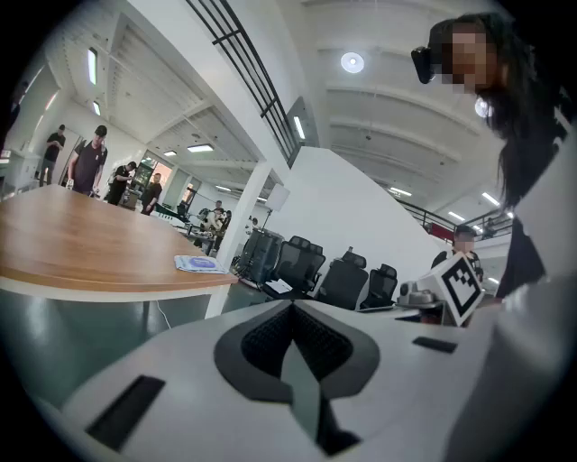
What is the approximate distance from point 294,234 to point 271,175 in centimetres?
151.5

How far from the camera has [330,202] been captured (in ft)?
9.602

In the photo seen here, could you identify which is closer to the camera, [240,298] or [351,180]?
[240,298]

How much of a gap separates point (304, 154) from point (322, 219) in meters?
1.955

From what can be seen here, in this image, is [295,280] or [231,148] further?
[231,148]

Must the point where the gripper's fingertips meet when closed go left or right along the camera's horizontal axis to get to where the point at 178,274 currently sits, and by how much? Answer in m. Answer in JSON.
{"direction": "left", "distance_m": 0.396}

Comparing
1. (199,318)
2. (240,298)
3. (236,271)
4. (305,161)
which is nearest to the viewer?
(199,318)

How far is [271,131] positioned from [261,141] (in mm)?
643

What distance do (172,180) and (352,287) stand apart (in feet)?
21.823

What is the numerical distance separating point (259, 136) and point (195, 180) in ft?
13.782

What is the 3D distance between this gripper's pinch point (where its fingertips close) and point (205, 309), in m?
1.656

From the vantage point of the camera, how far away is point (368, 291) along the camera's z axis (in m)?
1.721

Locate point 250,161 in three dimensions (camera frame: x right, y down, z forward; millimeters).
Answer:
(-1099, -1910, 3429)

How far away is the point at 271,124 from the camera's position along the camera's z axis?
2.467 meters

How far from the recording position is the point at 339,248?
2.673 metres

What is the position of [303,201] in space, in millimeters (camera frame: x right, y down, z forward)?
(309, -692, 3121)

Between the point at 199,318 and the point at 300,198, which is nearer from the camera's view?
the point at 199,318

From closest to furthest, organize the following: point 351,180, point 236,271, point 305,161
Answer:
1. point 236,271
2. point 351,180
3. point 305,161

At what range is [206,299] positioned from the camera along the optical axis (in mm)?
1410

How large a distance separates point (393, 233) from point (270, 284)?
102.25 inches

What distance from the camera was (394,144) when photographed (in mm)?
3708

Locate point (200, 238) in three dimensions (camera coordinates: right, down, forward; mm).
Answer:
(-1435, 119, 1953)

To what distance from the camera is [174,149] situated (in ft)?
12.148

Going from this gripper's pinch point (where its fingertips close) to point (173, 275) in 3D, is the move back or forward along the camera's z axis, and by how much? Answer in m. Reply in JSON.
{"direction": "forward", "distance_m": 0.250}

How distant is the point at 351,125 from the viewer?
154.76 inches

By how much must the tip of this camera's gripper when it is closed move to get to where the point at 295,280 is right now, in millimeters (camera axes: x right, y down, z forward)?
(64, 641, 1754)

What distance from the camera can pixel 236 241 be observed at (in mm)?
2540
